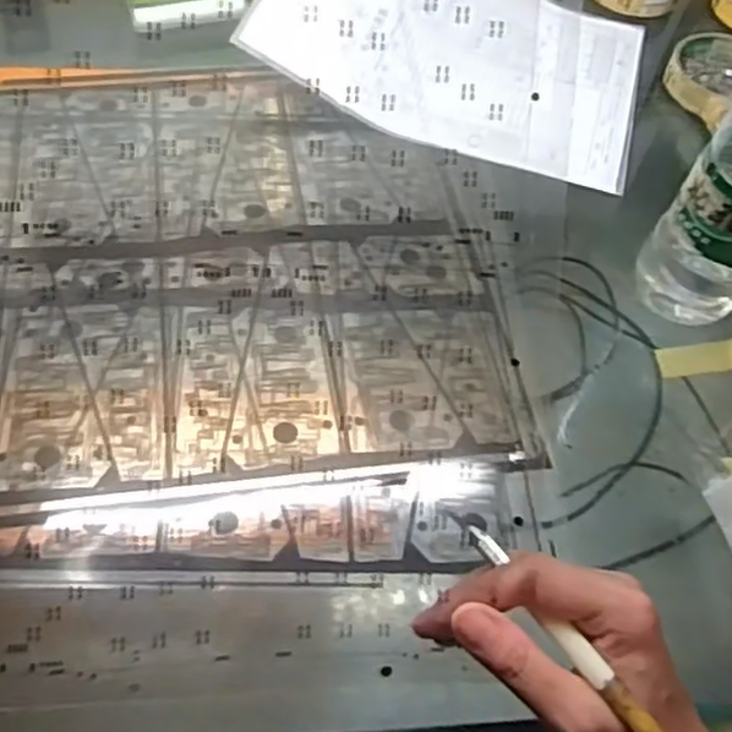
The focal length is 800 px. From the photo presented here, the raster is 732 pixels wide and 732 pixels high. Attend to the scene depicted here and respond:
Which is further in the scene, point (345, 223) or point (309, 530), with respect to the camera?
point (345, 223)

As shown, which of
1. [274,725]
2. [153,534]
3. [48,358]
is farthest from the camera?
[274,725]

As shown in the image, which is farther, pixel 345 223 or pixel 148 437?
pixel 345 223

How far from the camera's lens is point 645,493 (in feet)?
2.12

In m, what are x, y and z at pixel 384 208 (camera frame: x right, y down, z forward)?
(0.011, -0.110, 0.548)

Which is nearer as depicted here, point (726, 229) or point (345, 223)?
point (726, 229)

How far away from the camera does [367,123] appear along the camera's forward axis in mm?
590

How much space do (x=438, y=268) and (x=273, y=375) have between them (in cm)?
13.6

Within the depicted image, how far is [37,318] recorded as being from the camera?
471 mm

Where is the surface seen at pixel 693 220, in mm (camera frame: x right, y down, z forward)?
(180, -84, 462)

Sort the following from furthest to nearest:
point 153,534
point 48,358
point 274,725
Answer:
point 274,725 → point 48,358 → point 153,534

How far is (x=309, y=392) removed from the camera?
1.529ft

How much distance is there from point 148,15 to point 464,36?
0.867 feet

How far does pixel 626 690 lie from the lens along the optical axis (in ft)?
1.09

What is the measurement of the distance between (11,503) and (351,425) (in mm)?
186

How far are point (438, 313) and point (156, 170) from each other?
0.22m

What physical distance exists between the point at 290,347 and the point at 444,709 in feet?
0.80

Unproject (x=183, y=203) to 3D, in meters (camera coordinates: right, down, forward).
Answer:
(-0.127, -0.113, 0.532)

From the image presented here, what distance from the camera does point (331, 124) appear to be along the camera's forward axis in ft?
1.95

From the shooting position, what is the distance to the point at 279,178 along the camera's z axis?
0.55m

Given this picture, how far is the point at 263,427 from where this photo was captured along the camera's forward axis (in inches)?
17.76

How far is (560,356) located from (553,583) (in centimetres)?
39.7

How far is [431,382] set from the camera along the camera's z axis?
1.572ft
